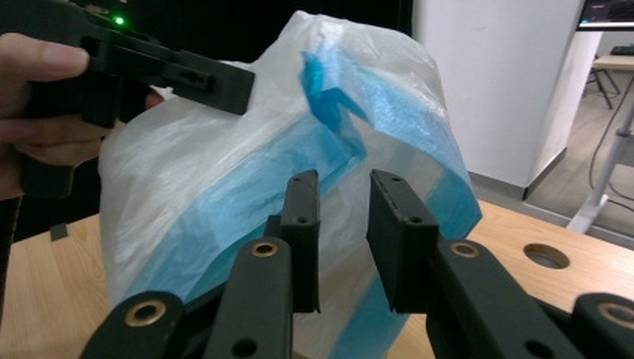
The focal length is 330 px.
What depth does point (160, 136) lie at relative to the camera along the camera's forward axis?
17.9 centimetres

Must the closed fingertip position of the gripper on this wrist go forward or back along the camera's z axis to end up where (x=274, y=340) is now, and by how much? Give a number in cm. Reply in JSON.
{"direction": "back", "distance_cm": 6.4}

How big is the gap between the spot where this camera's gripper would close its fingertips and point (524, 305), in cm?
6.5

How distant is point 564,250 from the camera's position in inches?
16.40

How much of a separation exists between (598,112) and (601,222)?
211.1cm

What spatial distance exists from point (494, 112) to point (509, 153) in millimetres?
226

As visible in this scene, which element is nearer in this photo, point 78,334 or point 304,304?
point 304,304

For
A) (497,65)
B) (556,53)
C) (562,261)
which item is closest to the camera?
(562,261)

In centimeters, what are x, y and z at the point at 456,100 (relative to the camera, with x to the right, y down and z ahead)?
(77.3, -42.8, 178.1)

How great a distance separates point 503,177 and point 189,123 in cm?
190.0

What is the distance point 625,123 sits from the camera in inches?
55.00

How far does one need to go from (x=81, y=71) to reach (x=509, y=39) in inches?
71.28

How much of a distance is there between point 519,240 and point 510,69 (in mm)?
1435

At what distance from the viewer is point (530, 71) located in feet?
4.95

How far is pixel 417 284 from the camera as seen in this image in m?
0.08

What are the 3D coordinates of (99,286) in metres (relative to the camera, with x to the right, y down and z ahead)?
(-0.261, 0.130, 0.389)

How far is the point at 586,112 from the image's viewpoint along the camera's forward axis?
299.8cm

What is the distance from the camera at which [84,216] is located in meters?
1.16

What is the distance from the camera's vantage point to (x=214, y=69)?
0.17m

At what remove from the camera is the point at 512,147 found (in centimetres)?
166.9

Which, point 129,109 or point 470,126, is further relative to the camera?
point 470,126

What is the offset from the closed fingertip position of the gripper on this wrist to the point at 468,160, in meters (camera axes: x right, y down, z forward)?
(0.857, -0.109, 1.728)

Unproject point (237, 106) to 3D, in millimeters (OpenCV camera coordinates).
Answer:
(-42, -39, 174)

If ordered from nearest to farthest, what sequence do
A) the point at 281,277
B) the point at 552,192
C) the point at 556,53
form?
the point at 281,277
the point at 556,53
the point at 552,192

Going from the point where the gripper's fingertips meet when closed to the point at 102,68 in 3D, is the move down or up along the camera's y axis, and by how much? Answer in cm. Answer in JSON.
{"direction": "up", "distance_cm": 6.1}

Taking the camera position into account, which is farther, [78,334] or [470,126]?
[470,126]

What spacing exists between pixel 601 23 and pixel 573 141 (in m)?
1.32
